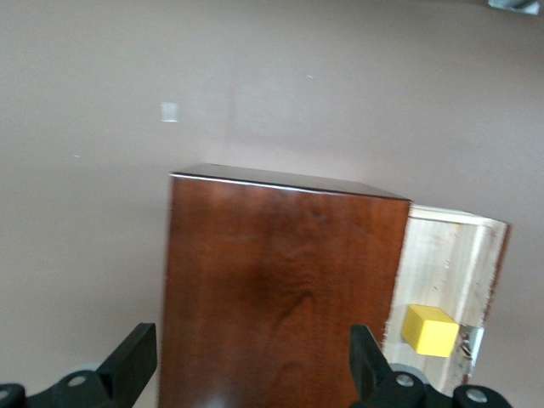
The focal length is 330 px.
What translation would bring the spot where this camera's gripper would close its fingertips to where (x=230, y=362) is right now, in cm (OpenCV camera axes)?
(-3.9, 11.4, 20.8)

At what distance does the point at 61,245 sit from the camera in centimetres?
54.7

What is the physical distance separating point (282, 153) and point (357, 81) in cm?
16.7

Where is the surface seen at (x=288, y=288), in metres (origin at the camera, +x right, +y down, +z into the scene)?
(0.015, 0.089, 0.361)

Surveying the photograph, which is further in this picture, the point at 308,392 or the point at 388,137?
the point at 388,137

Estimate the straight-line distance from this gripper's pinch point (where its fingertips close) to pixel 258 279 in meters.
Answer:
0.194

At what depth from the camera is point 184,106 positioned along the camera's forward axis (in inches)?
20.50

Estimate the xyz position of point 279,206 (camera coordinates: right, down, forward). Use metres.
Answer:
(0.005, -0.002, 0.345)

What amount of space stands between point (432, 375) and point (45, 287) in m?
0.633

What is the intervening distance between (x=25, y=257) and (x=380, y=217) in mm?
570

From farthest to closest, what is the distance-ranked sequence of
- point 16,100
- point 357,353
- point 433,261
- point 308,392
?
point 16,100 > point 433,261 > point 308,392 > point 357,353

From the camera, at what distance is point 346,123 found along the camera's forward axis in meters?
0.541

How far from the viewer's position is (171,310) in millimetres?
358

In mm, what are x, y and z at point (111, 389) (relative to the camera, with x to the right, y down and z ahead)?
(-57, 63, 114)

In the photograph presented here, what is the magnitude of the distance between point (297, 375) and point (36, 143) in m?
0.518

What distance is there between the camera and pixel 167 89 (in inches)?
20.27

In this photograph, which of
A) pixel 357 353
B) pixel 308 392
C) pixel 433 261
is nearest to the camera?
pixel 357 353

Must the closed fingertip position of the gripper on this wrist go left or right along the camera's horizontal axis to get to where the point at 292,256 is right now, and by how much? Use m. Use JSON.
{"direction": "right", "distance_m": 0.030}

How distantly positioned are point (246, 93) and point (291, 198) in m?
0.255

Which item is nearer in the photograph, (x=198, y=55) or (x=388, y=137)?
(x=198, y=55)

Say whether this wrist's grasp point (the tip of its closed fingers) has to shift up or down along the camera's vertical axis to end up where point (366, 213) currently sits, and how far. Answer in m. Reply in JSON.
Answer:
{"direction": "up", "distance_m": 0.056}

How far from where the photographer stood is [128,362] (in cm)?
12.4

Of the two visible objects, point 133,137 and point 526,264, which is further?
point 526,264

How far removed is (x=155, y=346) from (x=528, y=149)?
2.189 feet

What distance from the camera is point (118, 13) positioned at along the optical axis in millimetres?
492

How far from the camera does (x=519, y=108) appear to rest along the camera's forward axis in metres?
0.553

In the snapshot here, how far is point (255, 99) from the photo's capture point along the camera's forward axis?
1.723ft
